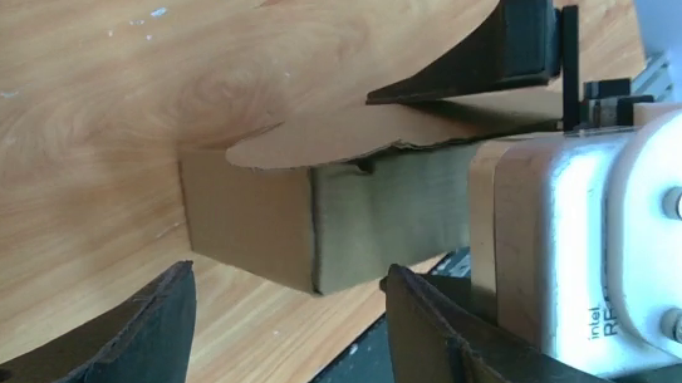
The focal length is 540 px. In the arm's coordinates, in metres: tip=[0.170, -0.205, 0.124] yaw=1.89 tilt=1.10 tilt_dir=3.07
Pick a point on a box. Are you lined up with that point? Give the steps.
Box: at (327, 200)
Where the gripper would land if it went straight down: (132, 264)
Offset right in the image ≈ 0.032 m
Offset up in the image ≈ 0.024 m
Image right, in the arm's axes = (cos(yaw), sin(yaw)) = (cos(1.89), sin(1.89)) = (-0.314, 0.949)
Image up, in the arm's axes = (-sin(yaw), cos(yaw)) = (-0.949, -0.314)
Move = offset right × image right + offset up × image up = 0.032 × (-0.314, 0.949) + 0.024 × (-0.949, -0.314) = (-0.033, 0.023) m
New position = tip + move = (0.170, -0.205) + (-0.033, 0.023) = (0.137, -0.182) m
Distance to move = √((-0.033)² + 0.023²) = 0.040 m
Lined up (within 0.02 m)? 0.040 ≥ 0.02, so no
